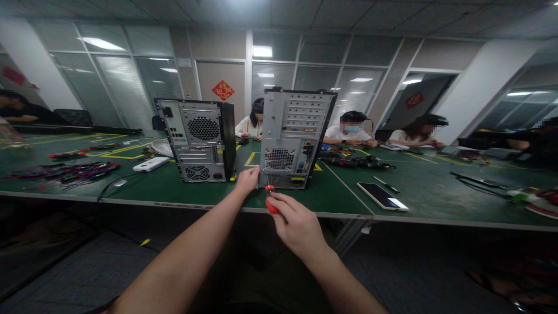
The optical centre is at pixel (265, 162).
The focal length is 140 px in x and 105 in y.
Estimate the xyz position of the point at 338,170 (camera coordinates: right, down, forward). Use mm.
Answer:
(368, 54, 697)

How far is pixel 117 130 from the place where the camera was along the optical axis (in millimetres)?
1219

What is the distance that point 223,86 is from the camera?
2.834 metres

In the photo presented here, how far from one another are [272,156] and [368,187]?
437mm

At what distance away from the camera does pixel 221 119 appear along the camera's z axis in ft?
1.329

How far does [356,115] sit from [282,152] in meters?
1.253

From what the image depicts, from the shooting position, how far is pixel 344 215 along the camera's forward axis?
405 mm

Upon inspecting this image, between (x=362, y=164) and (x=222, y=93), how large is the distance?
331.4cm

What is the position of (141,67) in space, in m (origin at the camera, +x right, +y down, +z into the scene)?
(-2.528, -2.566, 2.797)

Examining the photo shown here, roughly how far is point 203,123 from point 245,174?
239 millimetres

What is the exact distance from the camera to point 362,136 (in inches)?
55.63

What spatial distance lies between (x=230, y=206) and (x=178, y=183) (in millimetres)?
301

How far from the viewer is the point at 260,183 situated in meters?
0.498

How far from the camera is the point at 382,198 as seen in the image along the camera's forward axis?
1.593 ft

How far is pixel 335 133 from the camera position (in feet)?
4.831

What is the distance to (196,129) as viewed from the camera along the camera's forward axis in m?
0.411

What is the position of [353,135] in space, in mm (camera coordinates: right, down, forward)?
(925, -382, 1459)
